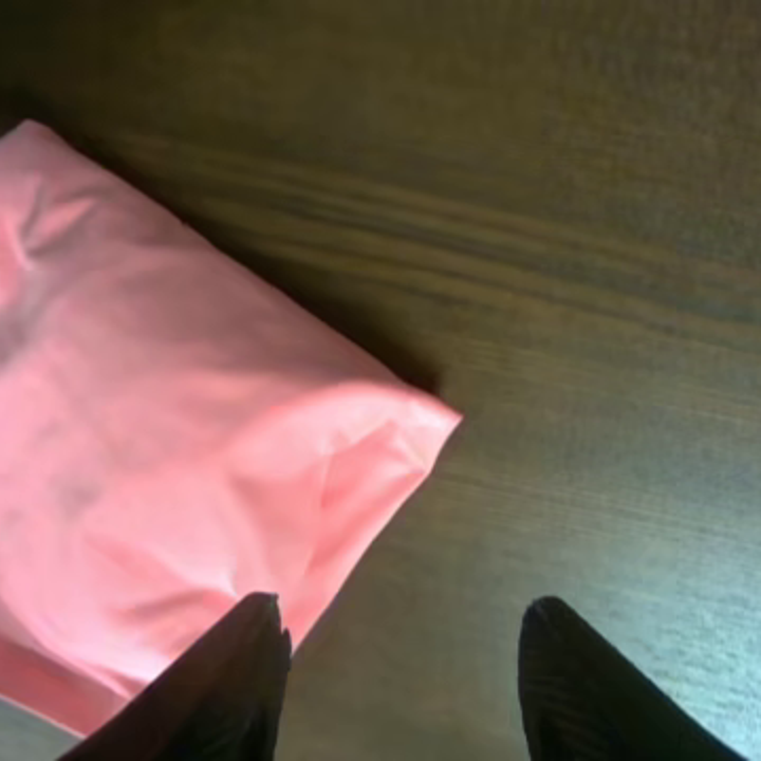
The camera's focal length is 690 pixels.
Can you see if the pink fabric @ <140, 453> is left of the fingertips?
yes
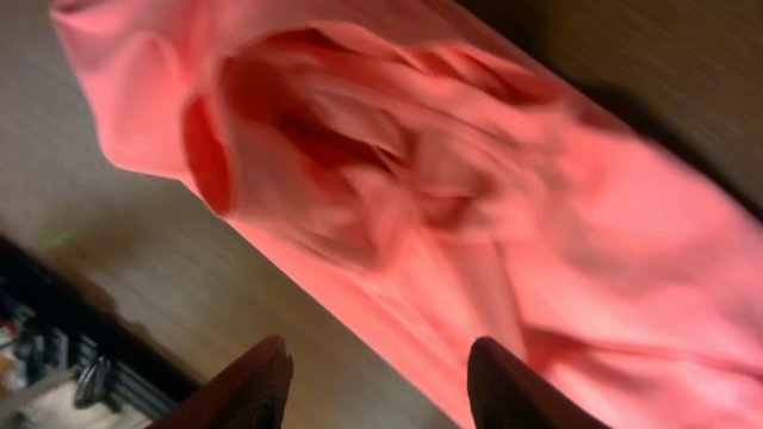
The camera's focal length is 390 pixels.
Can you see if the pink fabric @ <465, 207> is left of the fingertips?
no
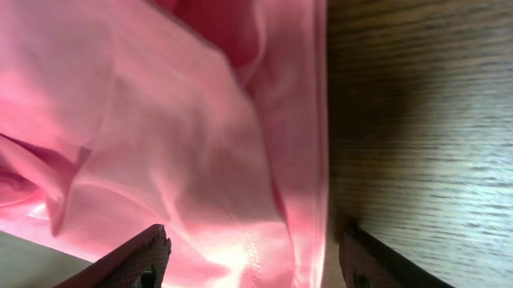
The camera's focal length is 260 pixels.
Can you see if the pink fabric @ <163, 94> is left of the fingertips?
yes
